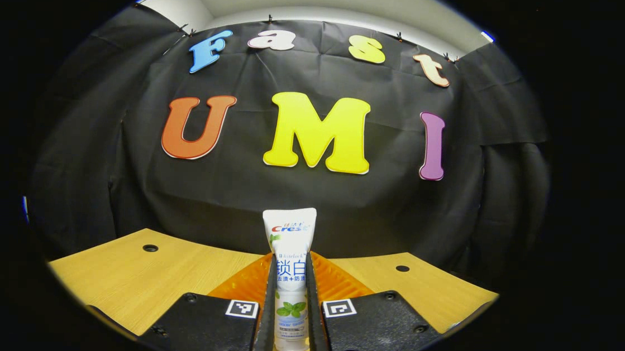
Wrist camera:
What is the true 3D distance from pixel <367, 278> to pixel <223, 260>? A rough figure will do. approx. 408mm
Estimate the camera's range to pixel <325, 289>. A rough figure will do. approx. 80mm
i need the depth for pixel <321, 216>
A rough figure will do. approx. 525mm
